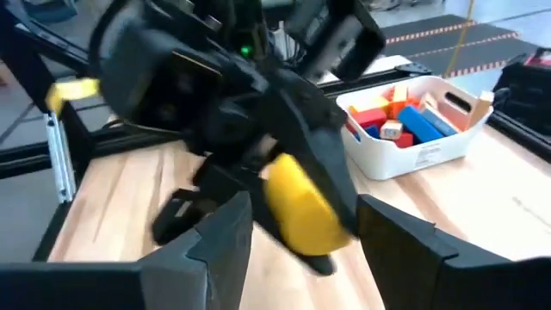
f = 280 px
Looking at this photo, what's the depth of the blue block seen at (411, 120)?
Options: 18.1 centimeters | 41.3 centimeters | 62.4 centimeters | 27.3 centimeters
41.3 centimeters
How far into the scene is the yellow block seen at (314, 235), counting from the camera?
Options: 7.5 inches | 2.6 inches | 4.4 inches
4.4 inches
